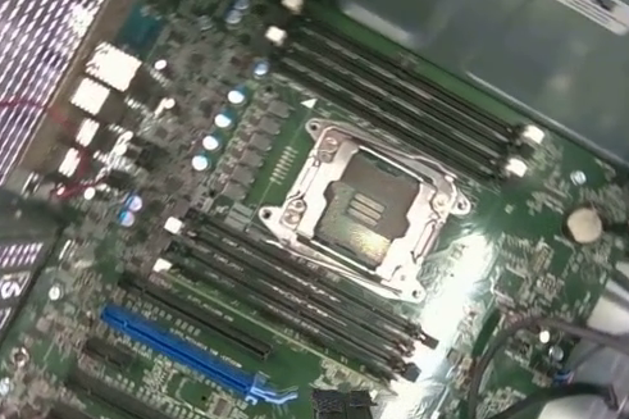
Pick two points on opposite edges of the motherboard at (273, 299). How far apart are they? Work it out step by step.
True size ≈ 24.8 cm
Edges: (67, 200), (464, 392)
Apparent size = √((464 - 67)² + (392 - 200)²) = 441 px
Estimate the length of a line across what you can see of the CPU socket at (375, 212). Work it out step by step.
True size ≈ 8.5 cm
Edges: (299, 176), (435, 241)
Apparent size = √((435 - 299)² + (241 - 176)²) = 151 px
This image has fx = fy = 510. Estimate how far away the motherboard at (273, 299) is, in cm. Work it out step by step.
Depth = focal length · true size / apparent size = 510 · 24.8 / 441 = 28.7 cm
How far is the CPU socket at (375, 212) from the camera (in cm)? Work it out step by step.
Depth = focal length · true size / apparent size = 510 · 8.5 / 151 = 28.7 cm
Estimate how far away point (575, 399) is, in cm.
29.7
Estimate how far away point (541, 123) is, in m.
0.29
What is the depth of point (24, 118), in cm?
23.4
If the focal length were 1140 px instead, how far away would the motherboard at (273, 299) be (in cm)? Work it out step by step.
Depth = focal length · true size / apparent size = 1140 · 24.8 / 441 = 64.1 cm
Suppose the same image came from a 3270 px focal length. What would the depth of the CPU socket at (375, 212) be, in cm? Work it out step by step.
Depth = focal length · true size / apparent size = 3270 · 8.5 / 151 = 184.1 cm
